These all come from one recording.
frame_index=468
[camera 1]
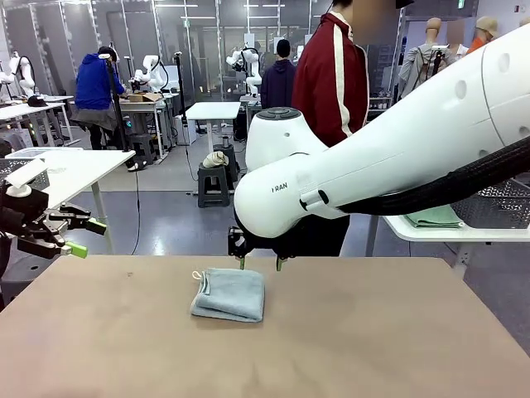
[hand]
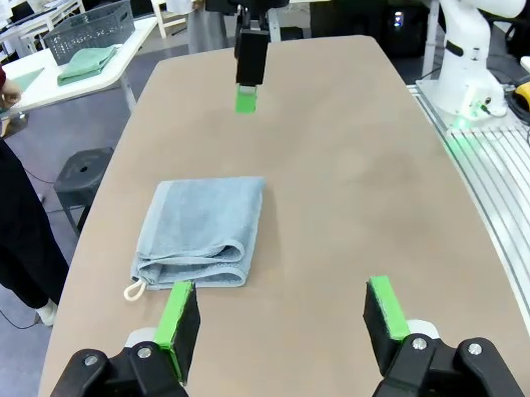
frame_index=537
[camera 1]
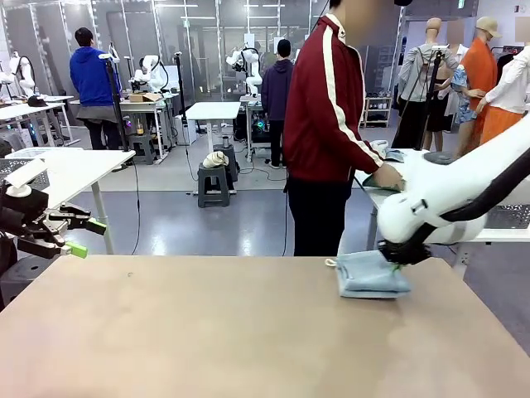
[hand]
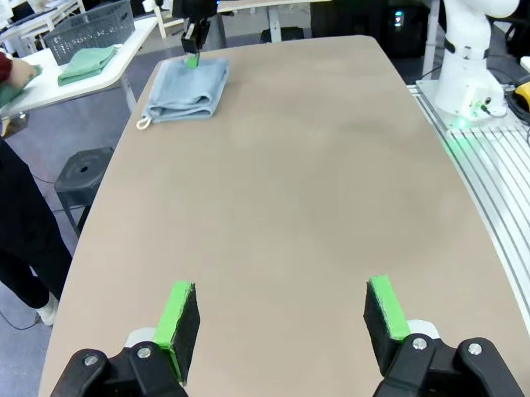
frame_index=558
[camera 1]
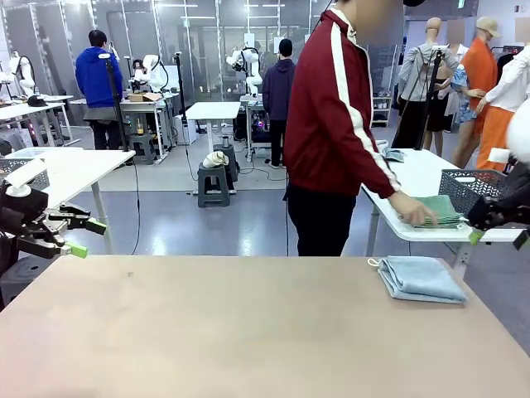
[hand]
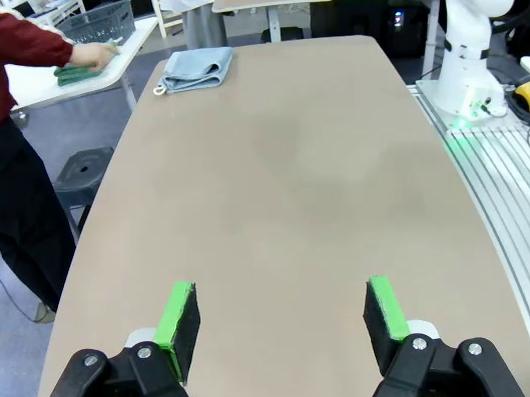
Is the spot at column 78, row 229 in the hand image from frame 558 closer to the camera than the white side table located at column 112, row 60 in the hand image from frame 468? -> No.
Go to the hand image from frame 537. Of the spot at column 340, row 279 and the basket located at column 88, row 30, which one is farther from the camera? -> The basket located at column 88, row 30.
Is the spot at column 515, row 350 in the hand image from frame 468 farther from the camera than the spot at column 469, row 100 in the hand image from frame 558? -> No.
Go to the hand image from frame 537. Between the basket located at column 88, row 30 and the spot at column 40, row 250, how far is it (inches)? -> 29.3 in.
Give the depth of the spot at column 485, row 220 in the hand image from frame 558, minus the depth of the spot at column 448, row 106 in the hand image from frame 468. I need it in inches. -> -8.3 in.
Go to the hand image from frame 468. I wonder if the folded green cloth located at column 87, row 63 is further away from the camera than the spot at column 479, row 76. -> Yes.
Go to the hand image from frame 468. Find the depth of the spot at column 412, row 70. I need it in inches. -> 80.8 in.
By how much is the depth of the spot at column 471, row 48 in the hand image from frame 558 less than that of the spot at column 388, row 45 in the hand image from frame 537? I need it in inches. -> 49.9 in.
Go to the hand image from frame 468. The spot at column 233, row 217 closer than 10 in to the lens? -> No.
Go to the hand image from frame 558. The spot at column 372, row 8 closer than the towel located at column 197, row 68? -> No.
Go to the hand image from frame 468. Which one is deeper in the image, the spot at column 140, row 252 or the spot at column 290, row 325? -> The spot at column 140, row 252.
